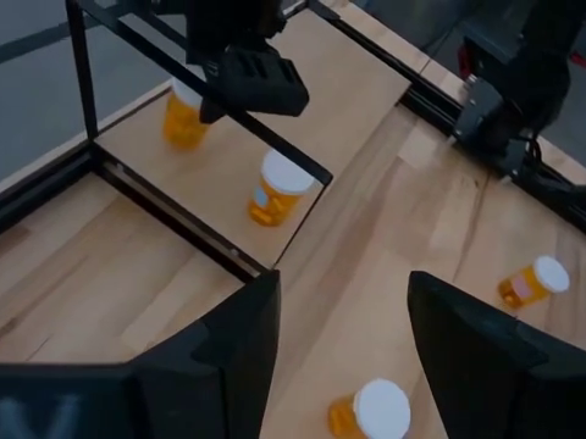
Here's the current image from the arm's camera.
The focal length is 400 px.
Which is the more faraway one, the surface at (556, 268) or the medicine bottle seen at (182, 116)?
the surface at (556, 268)
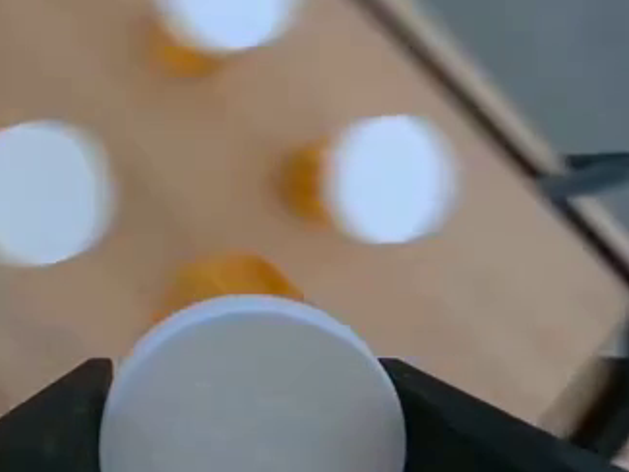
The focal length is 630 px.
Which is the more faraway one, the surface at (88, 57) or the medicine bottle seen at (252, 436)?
the surface at (88, 57)
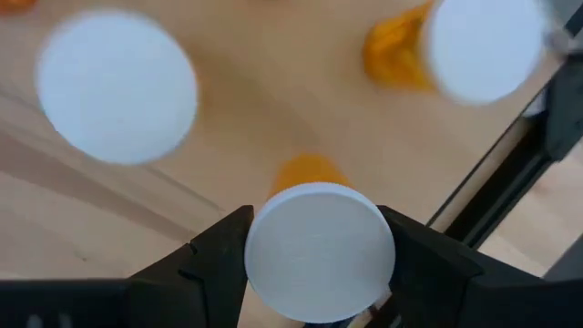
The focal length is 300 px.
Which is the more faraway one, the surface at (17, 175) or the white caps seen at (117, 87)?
the surface at (17, 175)
